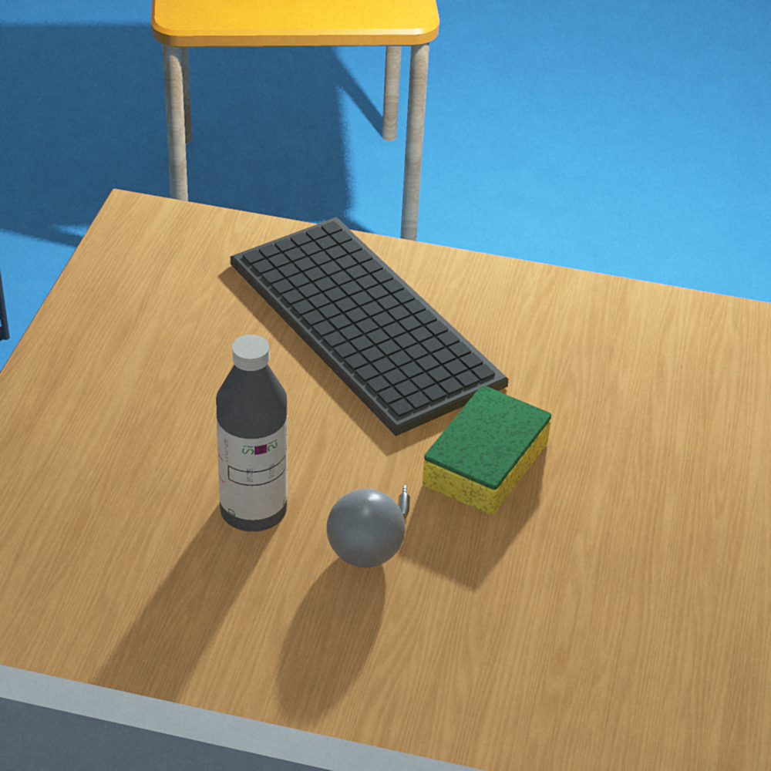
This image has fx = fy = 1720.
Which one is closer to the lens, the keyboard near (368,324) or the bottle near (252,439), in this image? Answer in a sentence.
Of the keyboard near (368,324) and the bottle near (252,439), the camera is closer to the bottle.
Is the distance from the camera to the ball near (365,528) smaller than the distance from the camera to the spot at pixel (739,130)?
Yes.
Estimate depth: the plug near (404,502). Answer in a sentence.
The range from the camera to the plug near (404,502) is 1.51 metres.
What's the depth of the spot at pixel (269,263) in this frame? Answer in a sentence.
The camera's distance to the spot at pixel (269,263) comes out to 1.75 metres.
